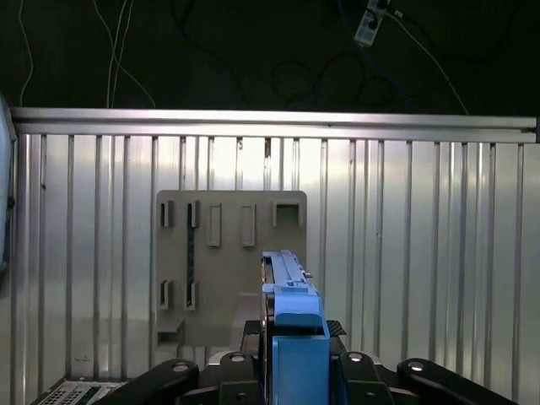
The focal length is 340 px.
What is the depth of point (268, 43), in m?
1.30
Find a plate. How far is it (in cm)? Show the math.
Pixel: (232, 252)
Opposite edges: (229, 191), (229, 346)
Apparent size = 346 - 191 = 155 px
Real size ~ 21.5 cm
Depth = focal length * real size / apparent size = 340 * 21.5 / 155 = 47.2 cm
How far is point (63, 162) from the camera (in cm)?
47.1
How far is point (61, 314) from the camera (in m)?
0.47
